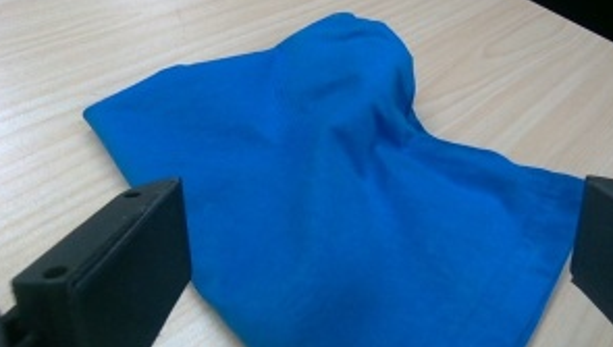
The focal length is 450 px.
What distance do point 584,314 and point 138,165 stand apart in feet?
0.689

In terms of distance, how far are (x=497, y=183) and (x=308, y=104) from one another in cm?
9.8

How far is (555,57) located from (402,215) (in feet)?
0.786

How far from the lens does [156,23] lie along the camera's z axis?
304mm

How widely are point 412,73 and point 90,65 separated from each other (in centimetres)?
18.3

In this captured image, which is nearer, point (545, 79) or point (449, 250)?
point (449, 250)

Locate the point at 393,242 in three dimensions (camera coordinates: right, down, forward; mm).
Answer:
(36, 28, 184)

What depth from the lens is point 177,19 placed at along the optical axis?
1.014 feet

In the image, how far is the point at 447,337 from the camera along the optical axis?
0.161 meters

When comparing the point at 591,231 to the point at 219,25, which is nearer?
the point at 591,231

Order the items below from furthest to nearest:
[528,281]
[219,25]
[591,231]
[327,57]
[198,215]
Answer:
[219,25]
[327,57]
[198,215]
[528,281]
[591,231]

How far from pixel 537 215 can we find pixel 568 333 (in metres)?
0.053

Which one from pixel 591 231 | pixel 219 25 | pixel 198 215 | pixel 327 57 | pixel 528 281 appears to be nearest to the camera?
pixel 591 231

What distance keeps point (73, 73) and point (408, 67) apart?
18.5cm

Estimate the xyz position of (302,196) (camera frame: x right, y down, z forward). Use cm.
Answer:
(-0.1, 0.9, 18.3)

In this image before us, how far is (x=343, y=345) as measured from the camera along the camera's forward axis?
6.01 inches

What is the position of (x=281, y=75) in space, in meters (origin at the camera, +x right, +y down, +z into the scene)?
(-0.013, -0.055, 0.254)

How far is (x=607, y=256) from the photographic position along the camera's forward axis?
3.15 inches

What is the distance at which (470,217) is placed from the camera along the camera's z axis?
19.1 centimetres

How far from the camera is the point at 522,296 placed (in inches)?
6.63

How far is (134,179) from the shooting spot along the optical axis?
20.5 centimetres

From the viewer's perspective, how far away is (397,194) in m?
0.198

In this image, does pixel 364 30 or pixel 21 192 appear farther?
pixel 364 30
